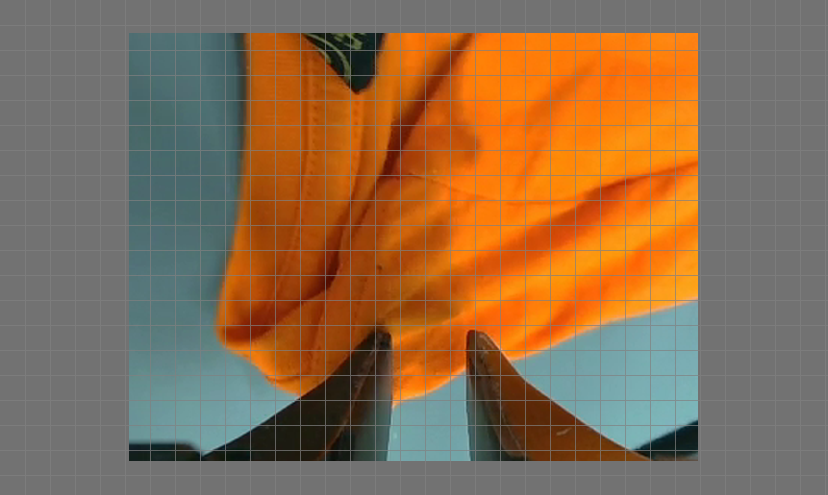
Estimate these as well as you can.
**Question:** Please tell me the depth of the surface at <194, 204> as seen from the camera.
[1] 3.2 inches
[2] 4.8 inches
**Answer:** [2] 4.8 inches

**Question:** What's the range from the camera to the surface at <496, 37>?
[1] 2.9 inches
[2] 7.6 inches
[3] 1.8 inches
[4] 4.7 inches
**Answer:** [4] 4.7 inches

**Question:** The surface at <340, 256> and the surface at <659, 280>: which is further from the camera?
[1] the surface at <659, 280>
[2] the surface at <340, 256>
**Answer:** [1] the surface at <659, 280>

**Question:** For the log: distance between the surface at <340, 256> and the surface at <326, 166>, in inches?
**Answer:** 0.9 inches

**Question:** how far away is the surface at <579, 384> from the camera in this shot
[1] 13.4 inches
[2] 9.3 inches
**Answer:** [2] 9.3 inches

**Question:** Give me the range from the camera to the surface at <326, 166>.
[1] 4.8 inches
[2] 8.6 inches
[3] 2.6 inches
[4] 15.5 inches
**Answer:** [1] 4.8 inches

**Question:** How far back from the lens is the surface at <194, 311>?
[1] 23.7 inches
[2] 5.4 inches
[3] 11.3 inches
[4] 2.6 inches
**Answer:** [2] 5.4 inches

